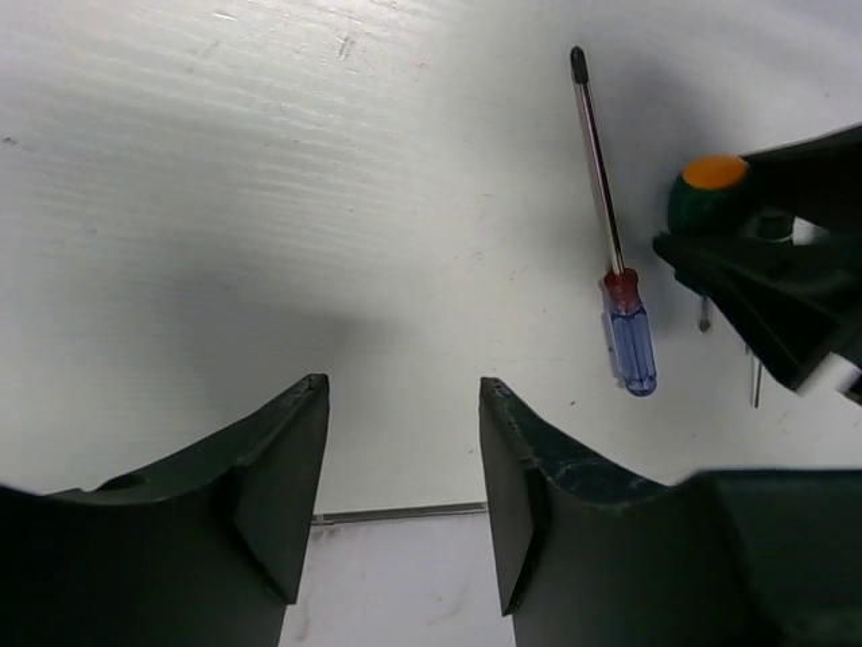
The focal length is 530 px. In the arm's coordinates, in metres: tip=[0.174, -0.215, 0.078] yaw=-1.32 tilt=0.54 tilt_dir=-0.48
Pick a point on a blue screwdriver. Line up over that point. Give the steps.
Blue screwdriver: pixel (629, 324)
Spot straight below the gripper: (342, 294)
Gap right in the picture: about 0.132 m
Gap up in the picture: about -0.031 m
Picture right, in the arm's axes = (cos(yaw), sin(yaw)) = (cos(-1.32), sin(-1.32)) = (0.248, -0.969)
Picture up, in the arm's axes = (-sin(yaw), cos(yaw)) = (0.969, 0.248)
Move = gap right * picture right + gap up * picture up = 0.132 * (0.248, -0.969) + (-0.031) * (0.969, 0.248) = (0.003, -0.136) m
Goal = tip + move = (0.174, -0.215) + (0.003, -0.136) = (0.177, -0.351) m
Distance to move = sqrt(0.003^2 + (-0.136)^2) = 0.136 m
Lined up to begin with (within 0.02 m)? 0.136 >= 0.02, so no
